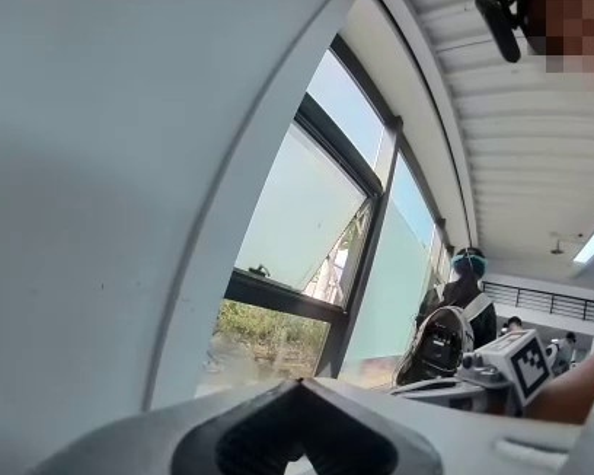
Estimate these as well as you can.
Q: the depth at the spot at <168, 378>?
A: Close to 33.3 cm.
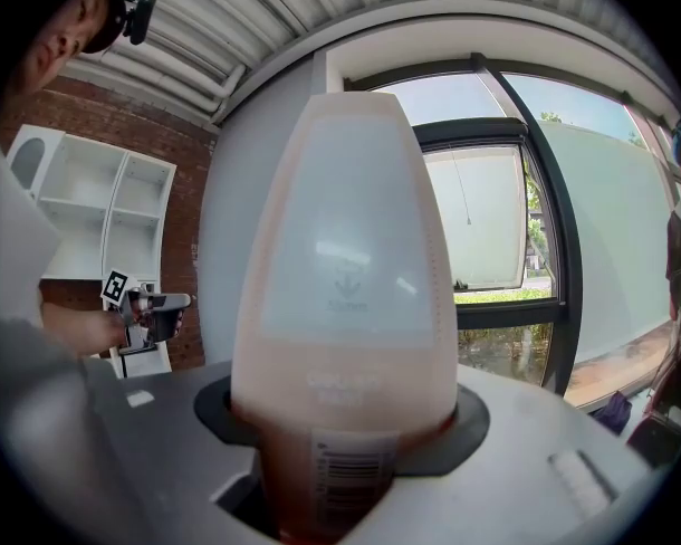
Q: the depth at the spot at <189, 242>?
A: Close to 96.4 cm.
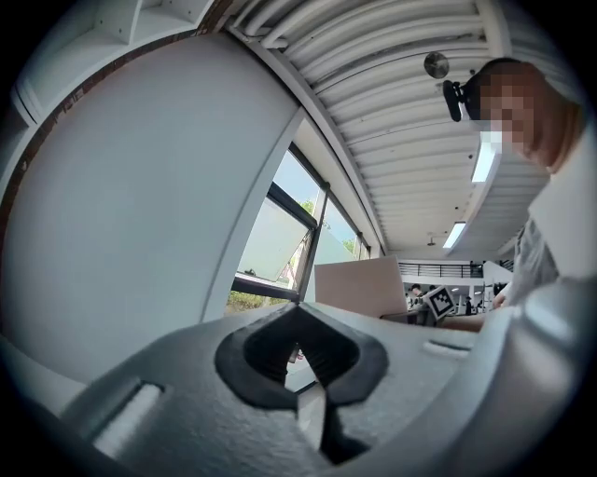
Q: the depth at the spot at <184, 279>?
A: Close to 48.8 cm.
